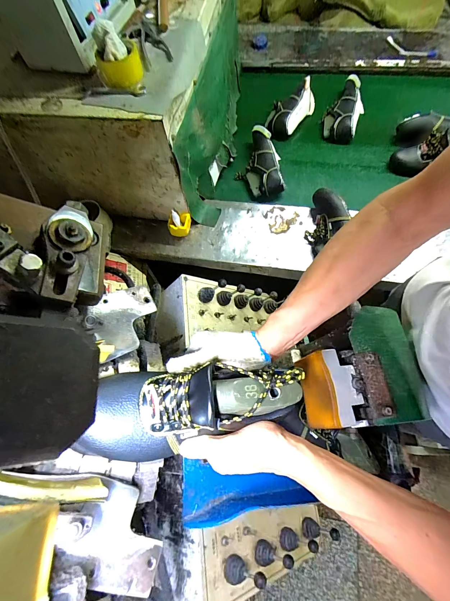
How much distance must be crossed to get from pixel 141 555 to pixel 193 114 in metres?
0.891

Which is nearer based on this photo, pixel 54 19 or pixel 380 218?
pixel 380 218

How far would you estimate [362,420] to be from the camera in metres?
0.374

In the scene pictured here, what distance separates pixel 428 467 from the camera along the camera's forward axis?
1206mm

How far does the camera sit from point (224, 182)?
101.3 centimetres

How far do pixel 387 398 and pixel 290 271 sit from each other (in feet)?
1.683

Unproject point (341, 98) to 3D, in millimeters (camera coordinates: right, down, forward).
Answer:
(436, -753, 1036)

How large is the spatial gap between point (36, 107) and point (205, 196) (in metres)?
0.510

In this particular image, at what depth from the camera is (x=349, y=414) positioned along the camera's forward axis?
1.200 feet

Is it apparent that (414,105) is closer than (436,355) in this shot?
No

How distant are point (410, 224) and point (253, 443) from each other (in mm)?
310

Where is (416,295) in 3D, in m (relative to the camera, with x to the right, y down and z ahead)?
(0.344, -0.009, 0.499)

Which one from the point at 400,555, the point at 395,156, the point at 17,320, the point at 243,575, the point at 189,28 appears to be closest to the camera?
the point at 17,320

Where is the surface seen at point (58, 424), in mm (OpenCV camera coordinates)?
(-55, 41, 91)

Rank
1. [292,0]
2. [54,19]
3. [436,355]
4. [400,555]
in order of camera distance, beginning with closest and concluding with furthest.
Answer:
[400,555] → [436,355] → [54,19] → [292,0]

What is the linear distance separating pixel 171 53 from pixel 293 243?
581 mm

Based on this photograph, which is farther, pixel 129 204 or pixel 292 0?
pixel 292 0

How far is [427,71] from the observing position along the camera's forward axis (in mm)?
1092

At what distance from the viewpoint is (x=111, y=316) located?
0.373 m

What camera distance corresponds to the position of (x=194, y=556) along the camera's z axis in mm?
501

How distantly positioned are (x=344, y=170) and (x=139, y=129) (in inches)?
29.42

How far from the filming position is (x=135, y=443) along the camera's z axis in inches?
11.85

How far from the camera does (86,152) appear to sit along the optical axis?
2.315 feet
